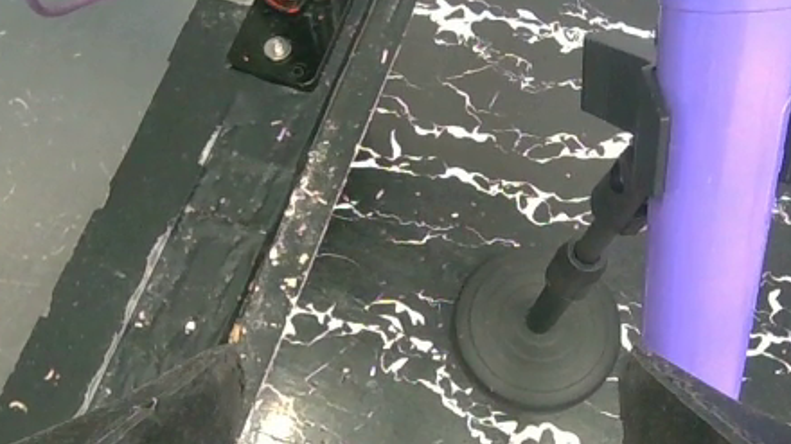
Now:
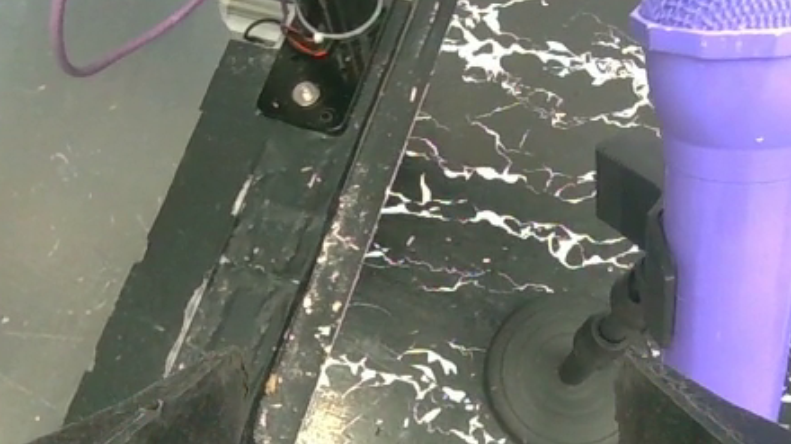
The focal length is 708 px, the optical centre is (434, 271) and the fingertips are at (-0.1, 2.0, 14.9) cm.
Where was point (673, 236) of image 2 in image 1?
[667, 80]
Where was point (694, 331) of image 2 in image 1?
[685, 180]
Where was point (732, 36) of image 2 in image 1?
out of view
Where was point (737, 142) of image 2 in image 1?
out of view
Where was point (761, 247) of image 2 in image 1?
[752, 83]
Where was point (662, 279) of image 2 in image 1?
[654, 125]
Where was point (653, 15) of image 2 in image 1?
out of view
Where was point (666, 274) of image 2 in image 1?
[660, 117]
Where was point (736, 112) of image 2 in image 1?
out of view
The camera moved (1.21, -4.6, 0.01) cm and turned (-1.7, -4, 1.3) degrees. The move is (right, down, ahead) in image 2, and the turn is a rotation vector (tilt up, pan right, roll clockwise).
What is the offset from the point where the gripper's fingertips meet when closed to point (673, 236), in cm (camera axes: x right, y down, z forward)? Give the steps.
Match in image 1: (667, 80)
Lens distortion: small
With the camera's turn undone = (667, 80) rotated by (1.7, 4, -1.3) degrees = (721, 46)
Parallax in y = 46 - 236 = -190 px
Pixels from centre = 46 - 271 = -225 px
Depth = (focal length * move down - pixels from centre * move ahead) / parallax = (708 * (-4.6) - (-225) * 0.01) / (-190) = (-3256.8 - (-2.25)) / (-190) = -3254.55 / (-190) = 17.1 cm
Right of the camera = (x - centre x) * depth / focal length = (673 - 434) * 17.1 / 708 = 5.8 cm
Down from the camera = (y - centre y) * depth / focal length = (236 - 271) * 17.1 / 708 = -0.8 cm
From the fingertips = (right, down, depth) - fingertips = (5.8, -0.8, 17.1) - (-0.1, 2.0, 14.9) = (5.9, -2.8, 2.2) cm
Between the fingers? no
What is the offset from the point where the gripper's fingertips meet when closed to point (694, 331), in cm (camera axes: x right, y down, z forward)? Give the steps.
Match in image 1: (685, 180)
Lens distortion: small
With the camera's turn undone = (685, 180) rotated by (1.7, 4, -1.3) degrees = (741, 149)
Parallax in y = 149 - 331 = -182 px
Pixels from centre = 149 - 271 = -122 px
Depth = (focal length * move down - pixels from centre * move ahead) / parallax = (708 * (-4.6) - (-122) * 0.01) / (-182) = (-3256.8 - (-1.22)) / (-182) = -3255.58 / (-182) = 17.9 cm
Right of the camera = (x - centre x) * depth / focal length = (694 - 434) * 17.9 / 708 = 6.6 cm
Down from the camera = (y - centre y) * depth / focal length = (331 - 271) * 17.9 / 708 = 1.5 cm
From the fingertips = (right, down, depth) - fingertips = (6.6, 1.5, 17.9) - (-0.1, 2.0, 14.9) = (6.7, -0.5, 3.0) cm
Between the fingers? no
